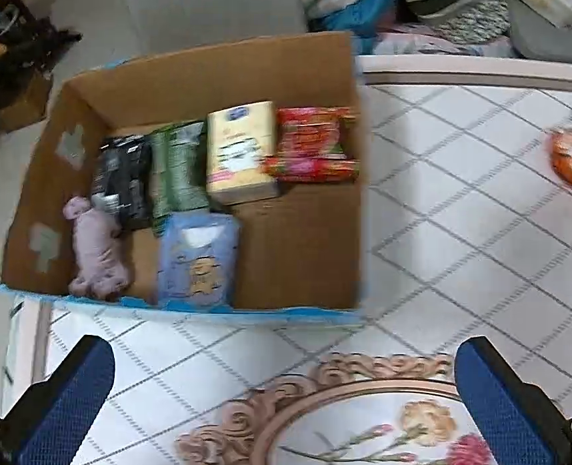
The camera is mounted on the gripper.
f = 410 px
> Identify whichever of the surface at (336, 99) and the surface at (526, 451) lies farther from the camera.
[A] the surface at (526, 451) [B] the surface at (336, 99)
B
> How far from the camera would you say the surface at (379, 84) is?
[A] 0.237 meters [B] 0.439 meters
B
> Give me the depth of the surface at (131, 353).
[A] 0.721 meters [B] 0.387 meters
B
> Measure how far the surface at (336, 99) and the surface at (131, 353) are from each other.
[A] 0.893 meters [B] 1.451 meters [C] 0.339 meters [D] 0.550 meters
C
